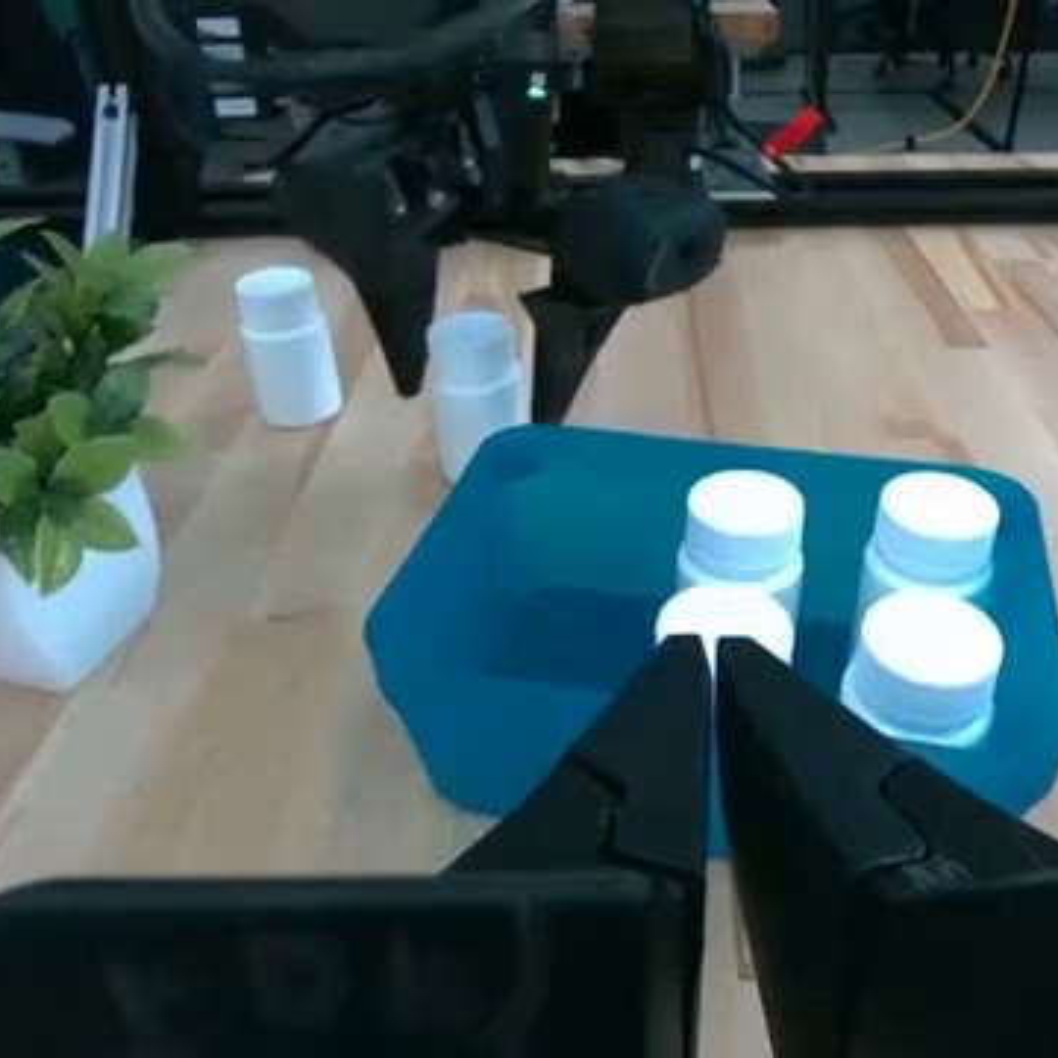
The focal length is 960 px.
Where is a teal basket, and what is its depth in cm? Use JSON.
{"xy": [509, 630], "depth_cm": 35.1}
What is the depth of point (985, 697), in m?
0.229
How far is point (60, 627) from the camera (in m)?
0.316
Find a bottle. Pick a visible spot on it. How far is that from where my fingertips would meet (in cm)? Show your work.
Where the fingertips would meet: pixel (729, 685), depth ≈ 10.9 cm
Bottle: pixel (280, 312), depth ≈ 44.5 cm
Forward = object depth - fingertip depth = 44.5 - 10.9 = 33.6 cm
Right of the fingertips ≈ -17.6 cm
Down from the fingertips ≈ -11.6 cm
Straight-line distance = sqrt(forward^2 + right^2 + down^2) = sqrt(33.6^2 + (-17.6)^2 + (-11.6)^2) = 39.7 cm
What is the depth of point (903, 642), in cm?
23.7
